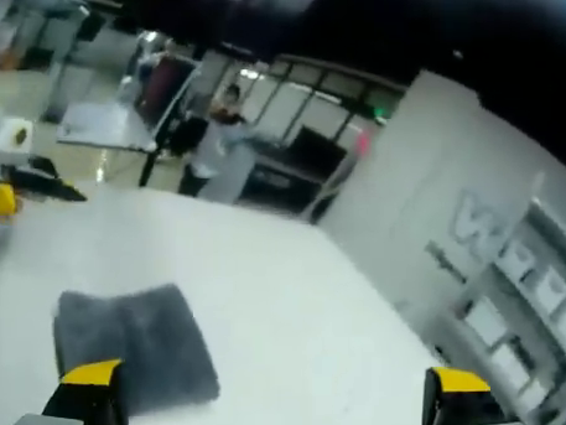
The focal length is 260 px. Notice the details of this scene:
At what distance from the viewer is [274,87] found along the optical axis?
4.98 m

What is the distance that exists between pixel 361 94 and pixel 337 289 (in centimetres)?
377.4

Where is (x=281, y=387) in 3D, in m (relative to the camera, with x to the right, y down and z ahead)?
(0.001, 0.293, 0.373)

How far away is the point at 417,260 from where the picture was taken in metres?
2.36

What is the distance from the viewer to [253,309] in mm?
519

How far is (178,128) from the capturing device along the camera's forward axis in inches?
127.71

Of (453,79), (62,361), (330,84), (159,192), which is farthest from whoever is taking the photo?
(330,84)

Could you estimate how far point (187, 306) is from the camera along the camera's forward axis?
13.14 inches

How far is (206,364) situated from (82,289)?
23.7 cm

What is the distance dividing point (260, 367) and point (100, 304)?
0.28m

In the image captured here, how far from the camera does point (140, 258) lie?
1.494ft

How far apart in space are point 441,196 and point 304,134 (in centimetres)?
237.7

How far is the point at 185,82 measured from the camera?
1.889 ft

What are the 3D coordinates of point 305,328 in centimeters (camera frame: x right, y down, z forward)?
(5.3, 26.1, 55.1)

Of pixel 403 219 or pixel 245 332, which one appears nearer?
pixel 245 332

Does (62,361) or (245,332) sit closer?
(62,361)

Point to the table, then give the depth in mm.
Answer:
(328,348), 532 mm

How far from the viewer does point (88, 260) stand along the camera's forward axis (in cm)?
36.7

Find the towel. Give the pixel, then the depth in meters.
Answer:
[135,337], 0.259 meters
